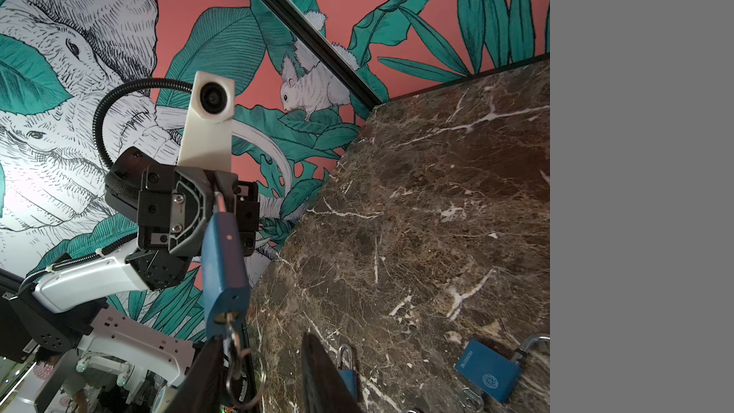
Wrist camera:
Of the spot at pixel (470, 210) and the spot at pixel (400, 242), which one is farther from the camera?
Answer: The spot at pixel (400, 242).
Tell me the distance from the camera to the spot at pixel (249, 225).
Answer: 211 millimetres.
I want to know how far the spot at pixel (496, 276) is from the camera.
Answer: 269 millimetres.
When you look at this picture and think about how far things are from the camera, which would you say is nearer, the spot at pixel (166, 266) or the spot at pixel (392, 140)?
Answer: The spot at pixel (166, 266).
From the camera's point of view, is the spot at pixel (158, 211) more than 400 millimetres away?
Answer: No.
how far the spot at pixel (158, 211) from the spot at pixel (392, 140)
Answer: 543 millimetres.
